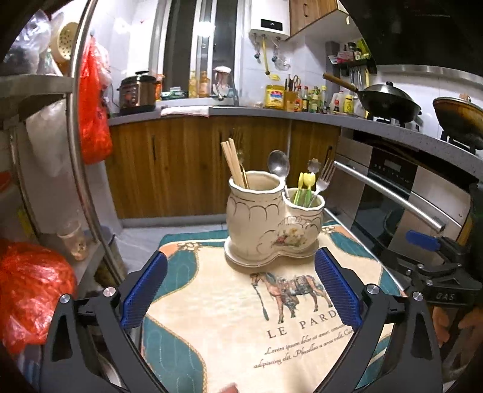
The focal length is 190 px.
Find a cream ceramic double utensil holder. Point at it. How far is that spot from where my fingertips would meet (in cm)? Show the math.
Where the fingertips would meet: at (241, 248), depth ≈ 13.1 cm
Cream ceramic double utensil holder: at (271, 223), depth ≈ 26.6 cm
Ahead = object depth - fingertip depth = 26.6 - 13.1 = 13.5 cm
Right of the fingertips ≈ 4.3 cm
Down from the fingertips ≈ 0.0 cm
Total distance = √(ahead² + right² + down²) = √(13.5² + 4.3² + 0.0²) = 14.2 cm
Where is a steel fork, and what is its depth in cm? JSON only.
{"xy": [326, 177], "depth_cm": 34.2}
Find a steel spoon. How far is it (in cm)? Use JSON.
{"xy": [278, 164], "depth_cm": 31.8}
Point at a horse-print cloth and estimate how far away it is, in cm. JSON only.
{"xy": [271, 317], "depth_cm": 22.6}
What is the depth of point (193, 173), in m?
1.11
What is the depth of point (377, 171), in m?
0.49
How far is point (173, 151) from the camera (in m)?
1.02
